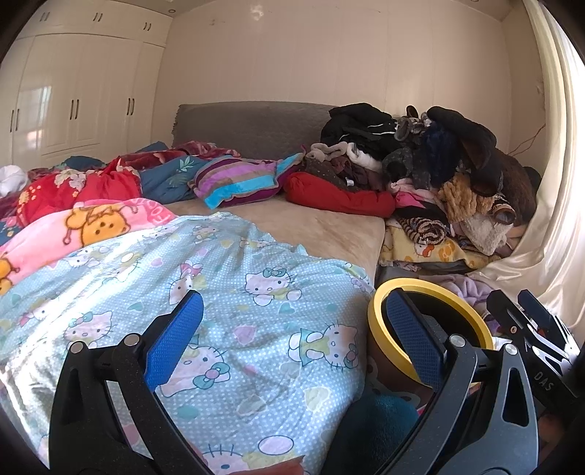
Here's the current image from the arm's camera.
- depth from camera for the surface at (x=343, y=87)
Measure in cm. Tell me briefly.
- Approximately 155.6 cm.
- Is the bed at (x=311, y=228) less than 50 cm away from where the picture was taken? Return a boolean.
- false
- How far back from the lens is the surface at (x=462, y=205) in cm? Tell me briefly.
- 76.3 cm from the camera.
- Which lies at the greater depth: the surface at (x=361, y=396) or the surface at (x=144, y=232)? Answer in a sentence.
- The surface at (x=144, y=232) is deeper.
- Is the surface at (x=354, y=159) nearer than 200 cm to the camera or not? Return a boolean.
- true
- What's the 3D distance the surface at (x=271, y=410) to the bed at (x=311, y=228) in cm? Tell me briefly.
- Roughly 60.6 cm in a straight line.
